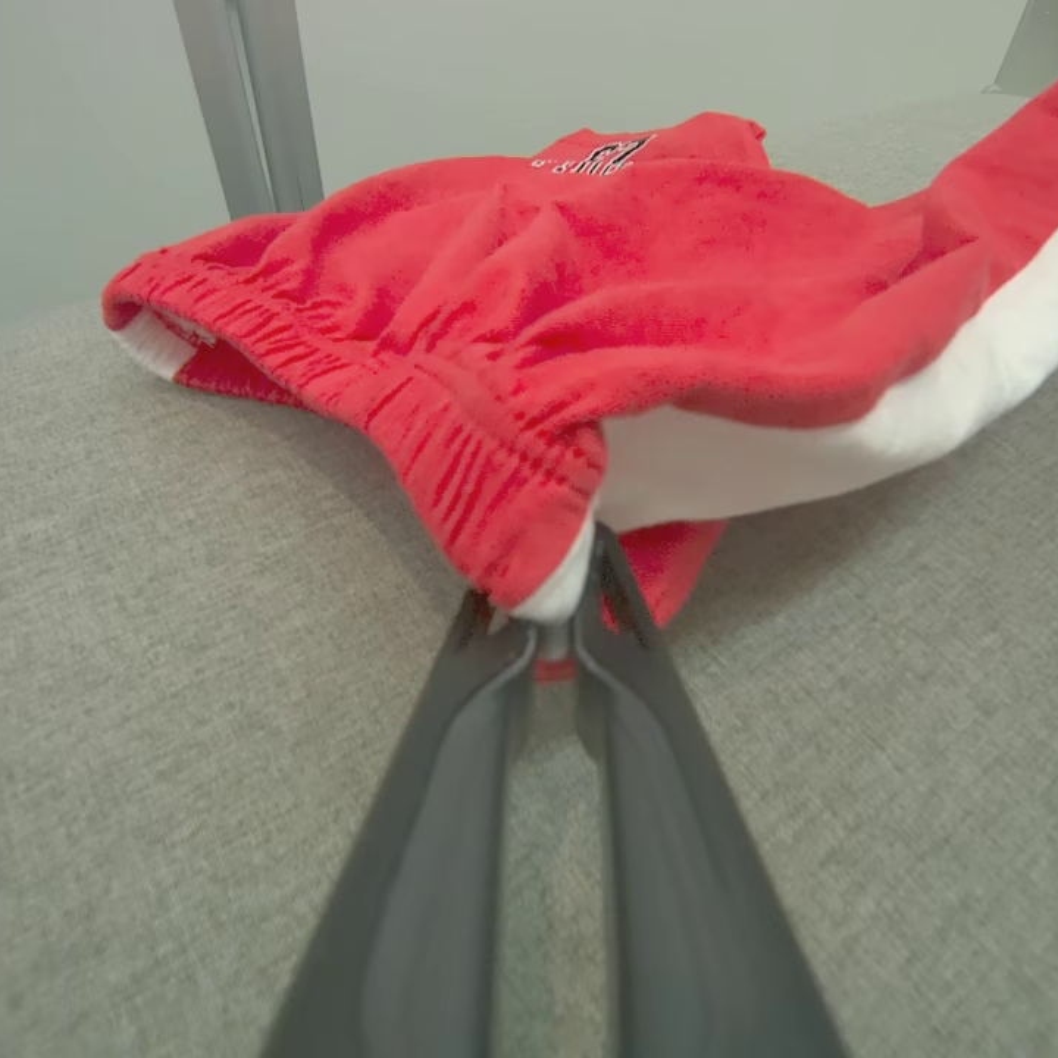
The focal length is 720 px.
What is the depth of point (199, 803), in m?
0.123
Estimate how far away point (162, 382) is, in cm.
21.2
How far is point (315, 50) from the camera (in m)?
0.506
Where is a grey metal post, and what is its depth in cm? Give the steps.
Location: (252, 105)
Edge pixels: (201, 111), (307, 94)
Span in the image = sqrt((307 - 201)**2 + (111 - 94)**2) = 107 px
Physical span ~ 7.5 cm
Distance from the camera = focal length * physical span / span in the image = 720 * 7.5 / 107 = 50.5 cm
